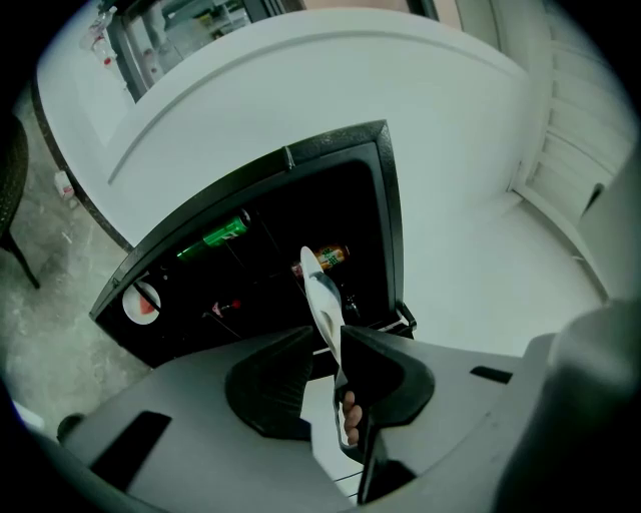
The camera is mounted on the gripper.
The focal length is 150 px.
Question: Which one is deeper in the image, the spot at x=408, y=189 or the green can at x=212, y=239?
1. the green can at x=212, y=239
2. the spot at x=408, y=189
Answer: 2. the spot at x=408, y=189

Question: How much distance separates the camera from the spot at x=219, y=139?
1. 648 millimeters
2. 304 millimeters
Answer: 2. 304 millimeters

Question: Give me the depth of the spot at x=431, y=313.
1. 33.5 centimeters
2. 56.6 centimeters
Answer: 2. 56.6 centimeters

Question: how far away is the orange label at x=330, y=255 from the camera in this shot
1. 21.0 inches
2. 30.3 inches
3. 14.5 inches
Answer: 3. 14.5 inches

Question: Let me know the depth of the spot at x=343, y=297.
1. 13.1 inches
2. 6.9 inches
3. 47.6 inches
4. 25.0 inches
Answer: 1. 13.1 inches

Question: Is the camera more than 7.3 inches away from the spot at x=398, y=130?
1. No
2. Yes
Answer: 2. Yes

